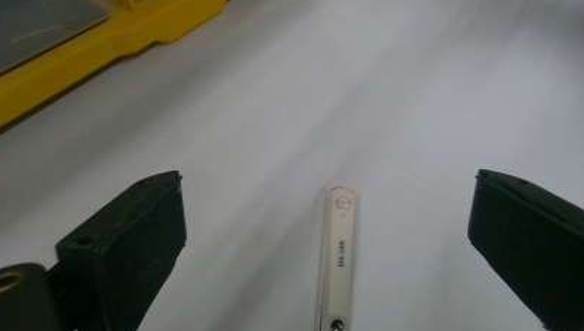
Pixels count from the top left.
### how much deeper in the frame is pixel <358, 34> than pixel <278, 255>
(in cm)
About 8 cm.

### How far do you reckon pixel <251, 76> is from pixel <583, 269>, in cm?
About 17 cm.

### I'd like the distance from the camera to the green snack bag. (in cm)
Not in this picture.

